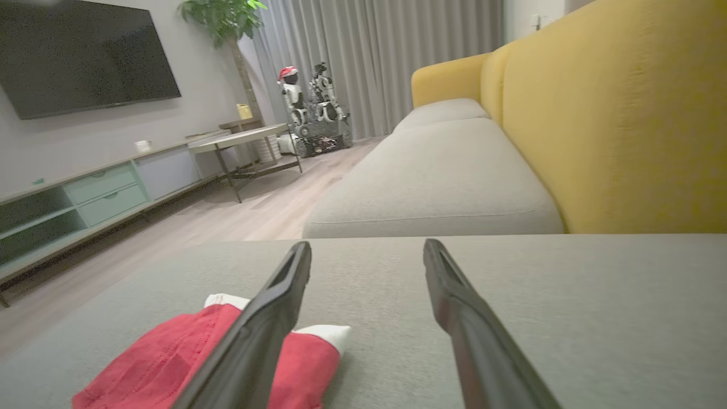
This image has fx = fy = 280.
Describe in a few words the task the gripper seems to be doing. picking up red fabric item
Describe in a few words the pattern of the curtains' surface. vertical folds
What's the distance to the surface at (417, 121) from the camera position, in meters? Reply in plain English. 1.747 meters or so.
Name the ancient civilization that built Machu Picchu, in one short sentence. The Inca civilization built Machu Picchu.
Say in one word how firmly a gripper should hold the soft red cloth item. gently
